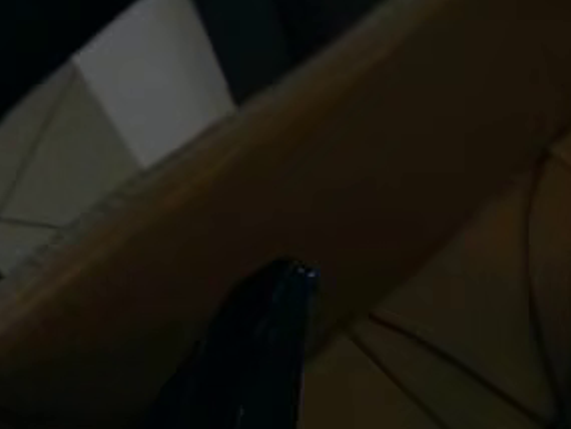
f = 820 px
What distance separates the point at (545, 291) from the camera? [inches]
Its depth is about 15.2 inches.
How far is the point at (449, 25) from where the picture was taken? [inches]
The camera is 11.6 inches from the point at (449, 25).
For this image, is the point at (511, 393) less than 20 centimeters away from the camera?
no
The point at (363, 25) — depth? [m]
Roughly 0.280 meters from the viewpoint.
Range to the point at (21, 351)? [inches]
About 10.3 inches.
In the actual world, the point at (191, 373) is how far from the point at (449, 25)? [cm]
23.8 centimeters or so.
